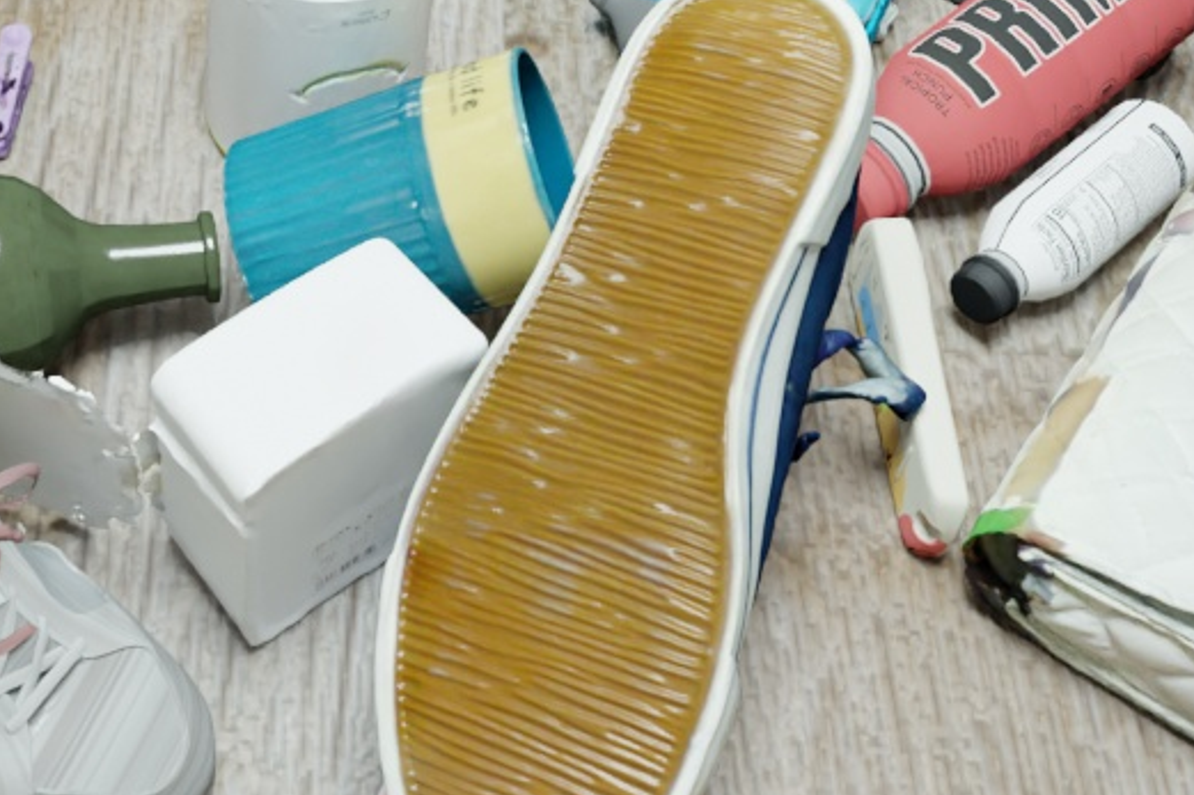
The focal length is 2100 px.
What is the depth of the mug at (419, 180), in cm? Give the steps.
Opposite edges: (224, 176), (574, 176)
Actual size ≈ 12.1 cm
Size in pixels = 574 - 224 = 350 px
Distance = focal length * actual size / size in pixels = 2100 * 12.1 / 350 = 72.6 cm
